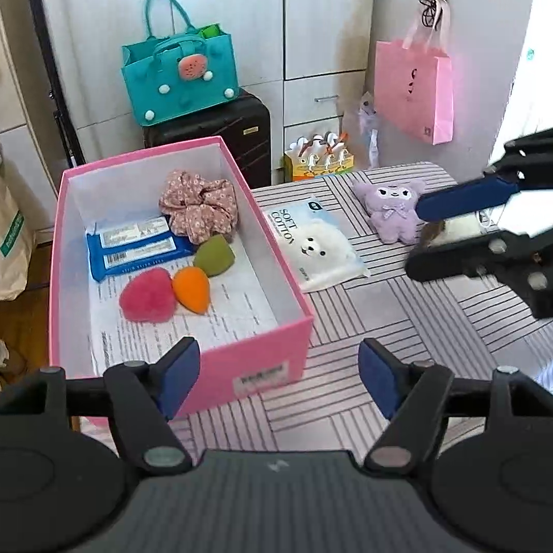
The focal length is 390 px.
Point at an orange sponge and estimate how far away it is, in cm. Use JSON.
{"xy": [191, 285], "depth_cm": 39.7}
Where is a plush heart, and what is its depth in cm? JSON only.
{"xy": [148, 299], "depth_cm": 38.2}
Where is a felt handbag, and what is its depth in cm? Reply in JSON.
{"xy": [185, 73], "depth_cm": 88.0}
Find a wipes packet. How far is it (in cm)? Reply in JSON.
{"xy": [317, 250], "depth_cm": 45.5}
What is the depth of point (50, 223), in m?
1.31
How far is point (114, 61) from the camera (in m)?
0.94
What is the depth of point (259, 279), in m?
0.43
